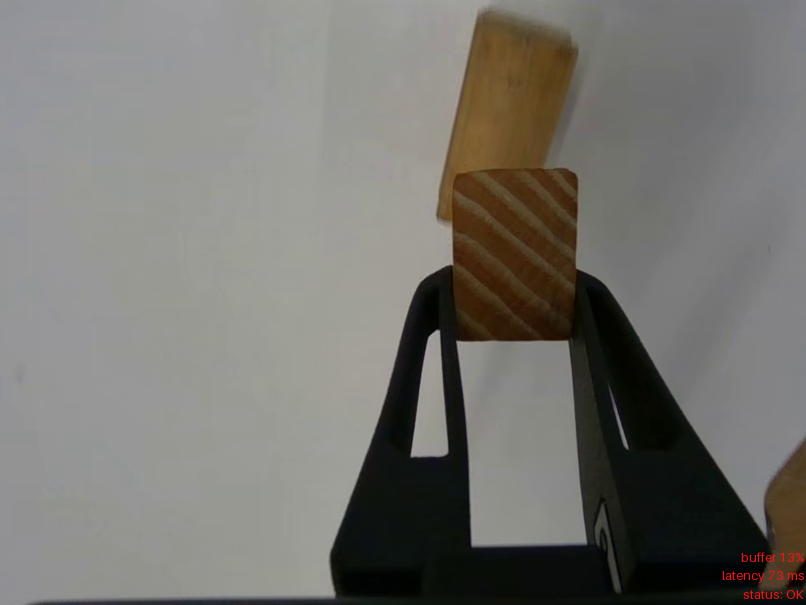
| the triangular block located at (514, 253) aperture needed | 24 millimeters |
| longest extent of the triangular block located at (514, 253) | 35 millimeters |
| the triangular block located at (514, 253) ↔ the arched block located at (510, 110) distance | 66 millimeters |
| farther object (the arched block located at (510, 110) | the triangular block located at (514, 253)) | the arched block |
